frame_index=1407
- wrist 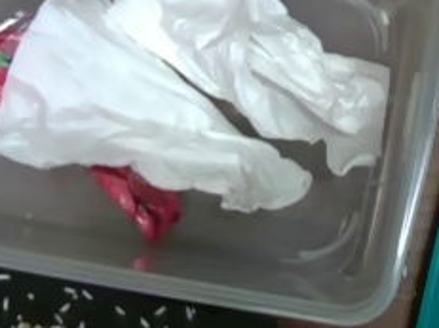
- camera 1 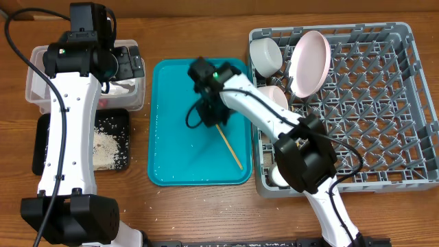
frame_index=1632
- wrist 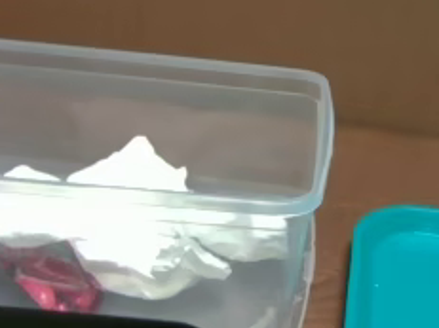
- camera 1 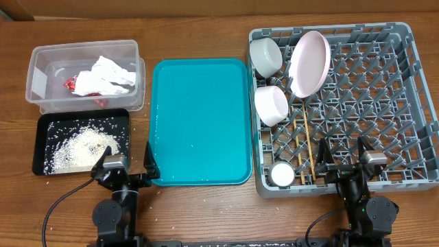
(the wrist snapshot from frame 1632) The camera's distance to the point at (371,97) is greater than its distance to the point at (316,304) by twenty-three centimetres.
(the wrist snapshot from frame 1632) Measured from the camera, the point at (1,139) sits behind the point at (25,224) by twenty centimetres.
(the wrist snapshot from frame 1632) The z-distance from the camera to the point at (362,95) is sixty centimetres.
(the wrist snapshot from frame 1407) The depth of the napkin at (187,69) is thirty-two centimetres.
